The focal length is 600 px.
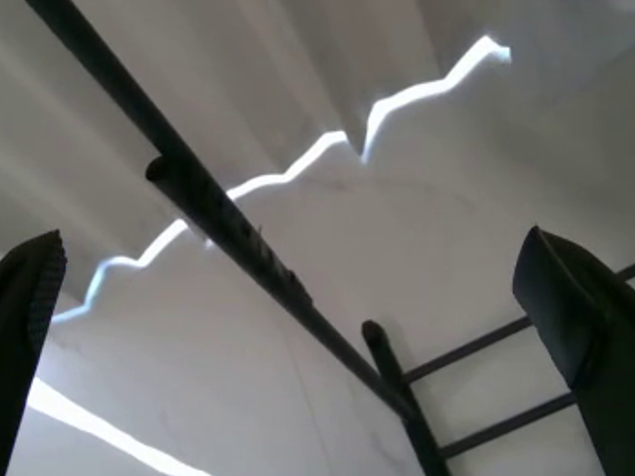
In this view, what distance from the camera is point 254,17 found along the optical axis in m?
1.13

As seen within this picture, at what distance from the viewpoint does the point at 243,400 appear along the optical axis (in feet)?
3.84

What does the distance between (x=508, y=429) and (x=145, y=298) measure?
851 millimetres

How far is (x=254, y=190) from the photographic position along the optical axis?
145.4 cm

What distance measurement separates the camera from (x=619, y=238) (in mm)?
1081

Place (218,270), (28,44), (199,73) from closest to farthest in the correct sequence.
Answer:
(28,44), (199,73), (218,270)

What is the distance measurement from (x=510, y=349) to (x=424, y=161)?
454 mm

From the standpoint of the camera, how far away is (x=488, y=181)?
1234 mm

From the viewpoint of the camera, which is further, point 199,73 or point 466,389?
point 199,73

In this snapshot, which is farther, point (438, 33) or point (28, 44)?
point (438, 33)

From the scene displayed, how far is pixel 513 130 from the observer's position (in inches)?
49.91

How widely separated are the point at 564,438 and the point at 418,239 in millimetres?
450

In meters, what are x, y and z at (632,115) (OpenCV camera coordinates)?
(0.577, -0.225, 1.186)

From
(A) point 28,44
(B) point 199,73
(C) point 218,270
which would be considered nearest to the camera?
(A) point 28,44

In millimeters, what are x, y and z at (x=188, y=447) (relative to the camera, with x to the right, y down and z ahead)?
(-259, 423, 1156)

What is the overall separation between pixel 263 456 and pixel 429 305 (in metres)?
0.42

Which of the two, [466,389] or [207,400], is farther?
[207,400]

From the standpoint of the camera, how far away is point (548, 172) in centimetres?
119.4

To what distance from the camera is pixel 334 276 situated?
1.25 metres

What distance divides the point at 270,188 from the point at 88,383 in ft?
2.09

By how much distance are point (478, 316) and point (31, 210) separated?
3.154 ft

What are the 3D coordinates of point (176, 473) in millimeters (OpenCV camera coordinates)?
(-281, 469, 1135)

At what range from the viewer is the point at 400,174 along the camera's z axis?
1.32 meters
